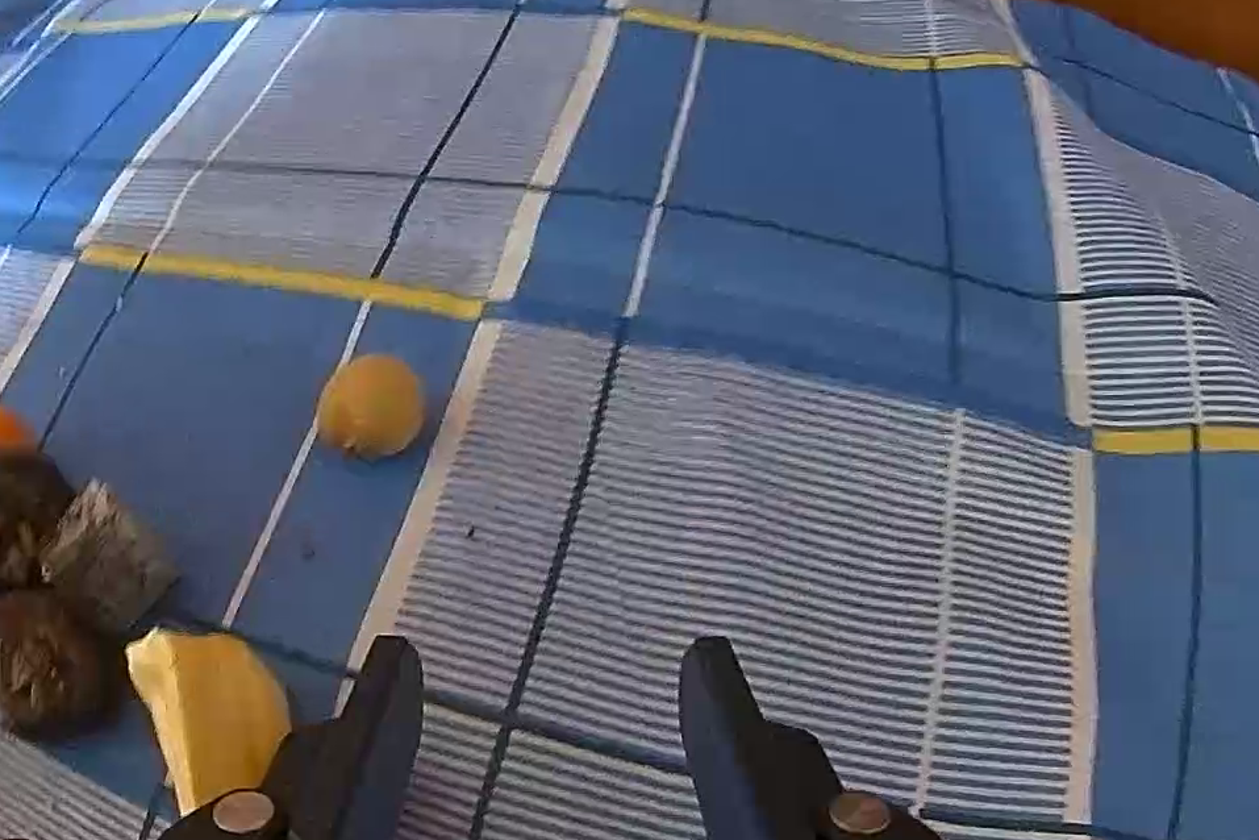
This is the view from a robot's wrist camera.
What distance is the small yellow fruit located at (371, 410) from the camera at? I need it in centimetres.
19.7 cm
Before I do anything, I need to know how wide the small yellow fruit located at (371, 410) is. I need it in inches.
1.1 in
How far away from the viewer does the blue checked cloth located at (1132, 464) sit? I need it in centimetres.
18.2 cm
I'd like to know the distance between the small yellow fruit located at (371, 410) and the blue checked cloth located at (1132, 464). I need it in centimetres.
20.7 cm
